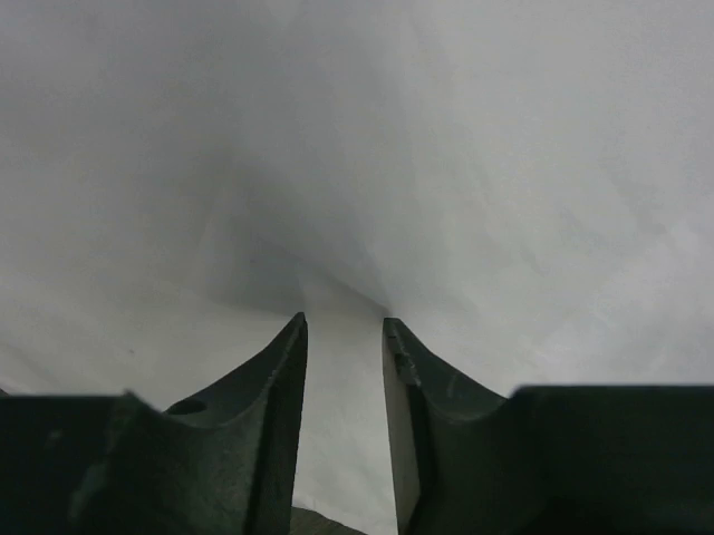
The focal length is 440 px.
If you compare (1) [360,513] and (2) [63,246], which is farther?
(1) [360,513]

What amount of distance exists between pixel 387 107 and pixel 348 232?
0.040m

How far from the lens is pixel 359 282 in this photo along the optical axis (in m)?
0.150

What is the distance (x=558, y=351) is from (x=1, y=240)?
0.200m

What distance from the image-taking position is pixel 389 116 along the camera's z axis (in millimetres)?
120

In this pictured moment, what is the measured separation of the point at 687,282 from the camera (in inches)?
6.01

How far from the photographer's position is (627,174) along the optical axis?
130 mm

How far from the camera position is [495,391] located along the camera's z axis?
0.598 feet

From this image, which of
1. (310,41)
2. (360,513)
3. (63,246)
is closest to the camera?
(310,41)

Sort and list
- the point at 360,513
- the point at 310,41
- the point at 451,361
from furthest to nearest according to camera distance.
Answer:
the point at 360,513
the point at 451,361
the point at 310,41

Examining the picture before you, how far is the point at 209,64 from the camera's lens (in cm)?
11.2

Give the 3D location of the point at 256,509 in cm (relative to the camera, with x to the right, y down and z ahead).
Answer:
(-1.6, 3.7, 6.7)

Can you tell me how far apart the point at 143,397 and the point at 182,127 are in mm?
117

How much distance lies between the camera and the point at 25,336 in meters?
0.162

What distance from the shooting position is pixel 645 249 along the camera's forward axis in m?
0.145

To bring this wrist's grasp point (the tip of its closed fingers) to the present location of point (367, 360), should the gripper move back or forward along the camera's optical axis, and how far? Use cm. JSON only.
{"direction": "forward", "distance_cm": 2.2}

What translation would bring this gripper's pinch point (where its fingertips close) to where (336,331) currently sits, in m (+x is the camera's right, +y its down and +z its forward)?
(-0.005, 0.005, 0.013)

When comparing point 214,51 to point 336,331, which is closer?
point 214,51

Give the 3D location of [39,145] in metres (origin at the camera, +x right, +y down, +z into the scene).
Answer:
(-0.090, -0.035, 0.123)

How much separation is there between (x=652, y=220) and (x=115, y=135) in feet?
0.540

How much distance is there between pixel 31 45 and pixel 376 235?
0.104m

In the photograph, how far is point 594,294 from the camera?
0.155 metres

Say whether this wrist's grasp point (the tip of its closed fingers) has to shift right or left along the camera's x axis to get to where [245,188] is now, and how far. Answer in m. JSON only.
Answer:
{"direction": "left", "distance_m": 0.030}

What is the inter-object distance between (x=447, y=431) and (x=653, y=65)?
4.65 inches

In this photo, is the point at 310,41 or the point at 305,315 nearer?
the point at 310,41

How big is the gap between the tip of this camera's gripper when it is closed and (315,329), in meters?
0.018

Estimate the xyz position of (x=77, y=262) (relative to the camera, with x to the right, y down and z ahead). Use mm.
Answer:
(-93, -2, 145)
